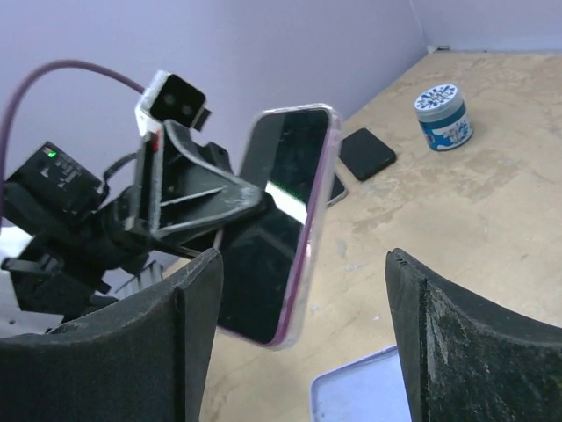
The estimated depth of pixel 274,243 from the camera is 0.23m.
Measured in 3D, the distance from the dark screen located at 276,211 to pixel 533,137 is 0.39m.
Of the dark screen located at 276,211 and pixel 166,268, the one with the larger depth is pixel 166,268.
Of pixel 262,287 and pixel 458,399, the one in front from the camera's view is pixel 458,399.
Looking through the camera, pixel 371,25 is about 0.75m away.
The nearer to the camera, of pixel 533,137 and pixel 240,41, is pixel 533,137.
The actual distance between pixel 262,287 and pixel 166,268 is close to 0.56m.
